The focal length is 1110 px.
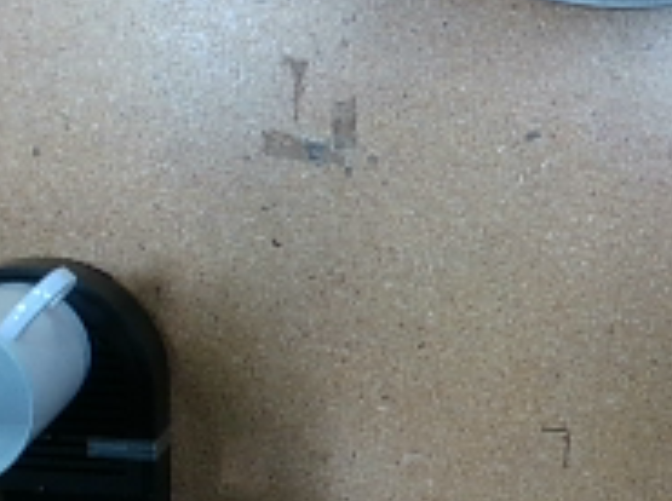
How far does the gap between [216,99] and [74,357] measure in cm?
13.6

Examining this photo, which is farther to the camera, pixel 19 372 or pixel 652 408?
pixel 652 408

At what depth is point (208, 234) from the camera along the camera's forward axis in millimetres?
548

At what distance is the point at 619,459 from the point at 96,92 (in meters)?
0.31

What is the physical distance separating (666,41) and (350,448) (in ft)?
0.82

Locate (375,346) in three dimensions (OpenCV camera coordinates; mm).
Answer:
(20, 48, 548)

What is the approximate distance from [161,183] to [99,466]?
13.9 cm

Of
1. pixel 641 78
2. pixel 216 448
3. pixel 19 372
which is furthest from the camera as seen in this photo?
pixel 216 448

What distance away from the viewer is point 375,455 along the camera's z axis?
558mm

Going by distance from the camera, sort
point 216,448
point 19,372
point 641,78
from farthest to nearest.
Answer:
1. point 216,448
2. point 641,78
3. point 19,372

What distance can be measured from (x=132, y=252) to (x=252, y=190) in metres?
0.07

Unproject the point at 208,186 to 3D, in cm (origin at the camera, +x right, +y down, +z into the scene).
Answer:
(-6.1, -3.0, 54.5)

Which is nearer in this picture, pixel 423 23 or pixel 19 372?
pixel 19 372

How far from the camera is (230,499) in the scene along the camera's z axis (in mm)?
570

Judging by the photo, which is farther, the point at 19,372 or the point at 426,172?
the point at 426,172

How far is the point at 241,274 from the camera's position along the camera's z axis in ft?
1.80

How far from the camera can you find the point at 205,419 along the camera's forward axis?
0.56 metres

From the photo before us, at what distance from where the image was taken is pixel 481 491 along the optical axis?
554mm

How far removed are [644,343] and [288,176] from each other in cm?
19.1

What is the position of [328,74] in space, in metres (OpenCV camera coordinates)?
(-0.003, -0.082, 0.529)

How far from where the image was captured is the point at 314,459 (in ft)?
1.84

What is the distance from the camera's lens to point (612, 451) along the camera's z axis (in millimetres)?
543

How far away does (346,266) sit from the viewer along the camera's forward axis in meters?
0.54
